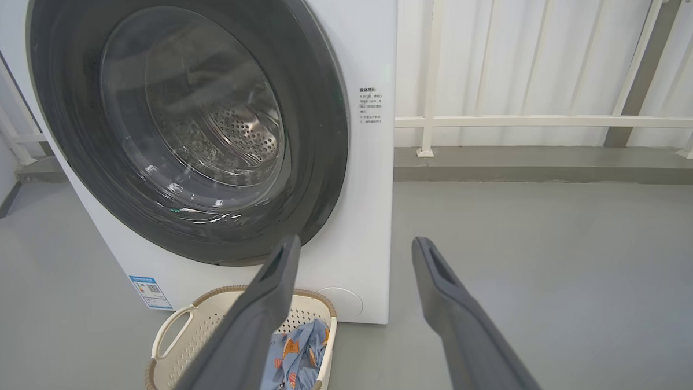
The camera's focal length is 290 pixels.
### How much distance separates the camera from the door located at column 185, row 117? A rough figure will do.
47 centimeters, roughly.

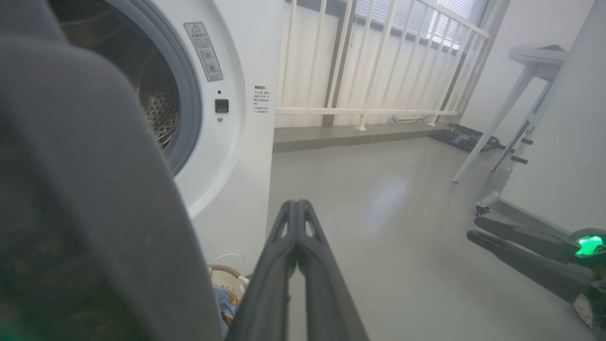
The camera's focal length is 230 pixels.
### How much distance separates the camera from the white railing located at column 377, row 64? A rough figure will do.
147 centimeters, roughly.

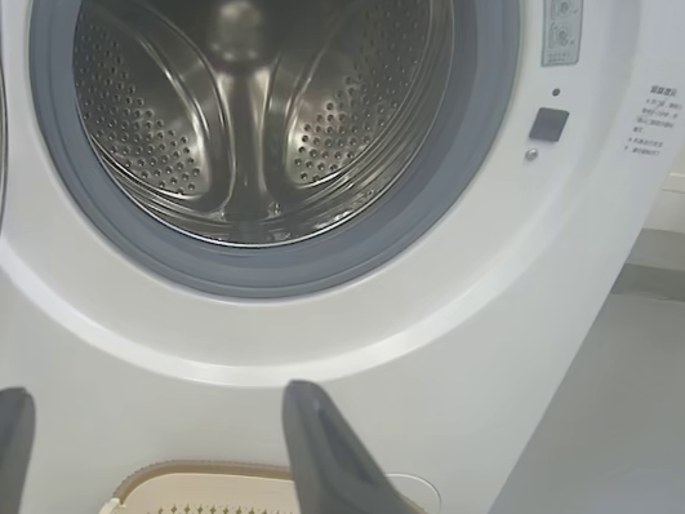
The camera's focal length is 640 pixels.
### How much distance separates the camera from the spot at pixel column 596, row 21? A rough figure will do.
47 centimeters, roughly.

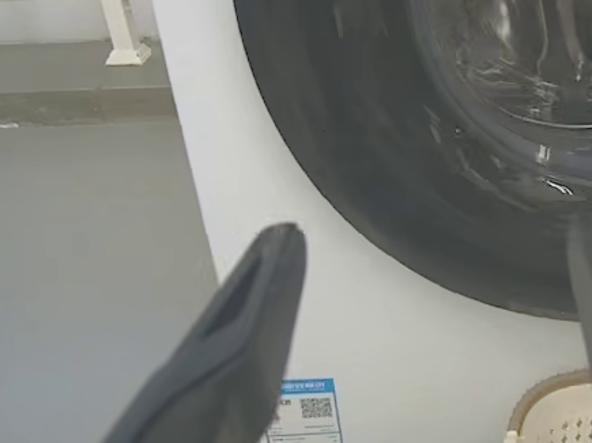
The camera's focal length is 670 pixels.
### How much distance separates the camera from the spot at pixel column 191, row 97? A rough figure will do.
42 centimeters, roughly.

